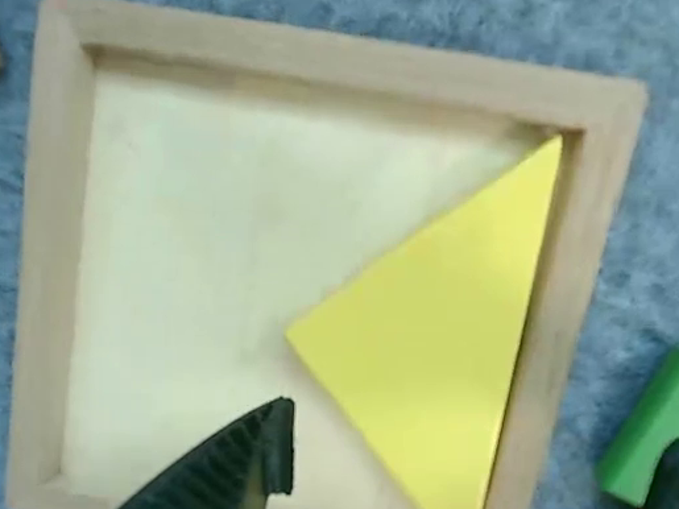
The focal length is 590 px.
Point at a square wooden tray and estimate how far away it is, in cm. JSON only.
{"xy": [334, 69], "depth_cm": 12.2}
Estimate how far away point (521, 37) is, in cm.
12.3
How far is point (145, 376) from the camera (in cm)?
14.2
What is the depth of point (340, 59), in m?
0.122
